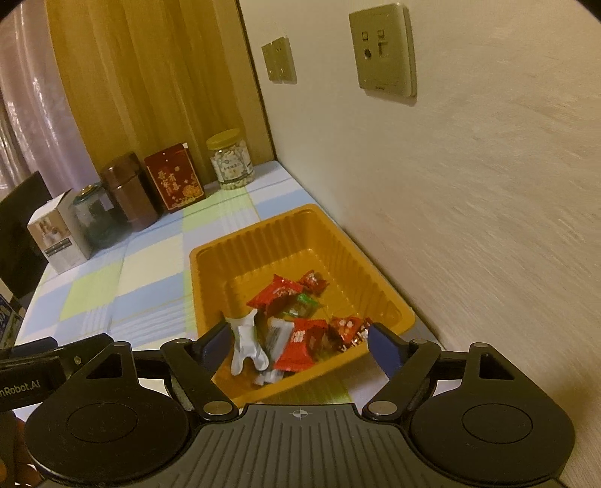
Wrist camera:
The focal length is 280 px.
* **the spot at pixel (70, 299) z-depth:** 20 in.
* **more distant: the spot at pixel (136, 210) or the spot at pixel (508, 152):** The spot at pixel (136, 210).
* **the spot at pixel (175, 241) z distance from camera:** 23 in.
